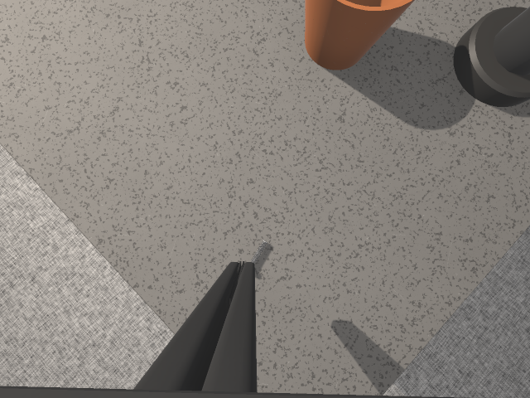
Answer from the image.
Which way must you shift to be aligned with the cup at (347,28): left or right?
Right
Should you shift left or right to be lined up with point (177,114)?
Left
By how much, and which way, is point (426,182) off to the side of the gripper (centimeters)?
16.3 cm to the right
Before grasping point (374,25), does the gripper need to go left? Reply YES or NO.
NO
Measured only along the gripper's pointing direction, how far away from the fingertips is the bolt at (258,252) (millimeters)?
65 mm
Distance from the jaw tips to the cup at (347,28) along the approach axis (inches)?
2.5 in
